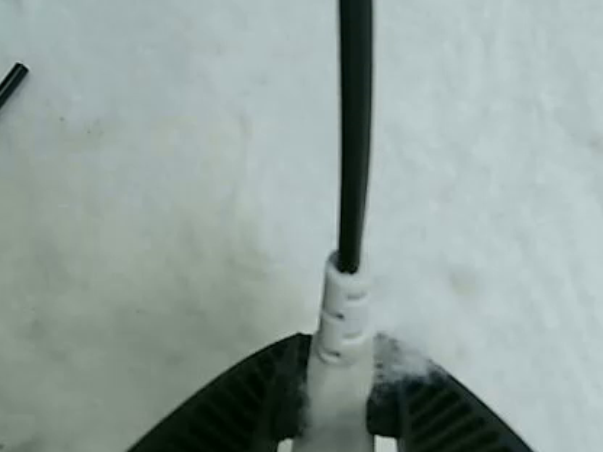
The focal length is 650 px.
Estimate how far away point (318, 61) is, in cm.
18.0
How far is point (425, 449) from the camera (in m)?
0.105
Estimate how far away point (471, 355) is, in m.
0.169
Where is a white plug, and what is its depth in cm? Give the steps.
Location: (335, 446)
Opposite edges: (308, 370), (373, 370)
Span in pixels = 373 - 308 = 65 px
True span ≈ 1.2 cm
Distance = focal length * true span / span in pixels = 650 * 1.2 / 65 = 12.0 cm
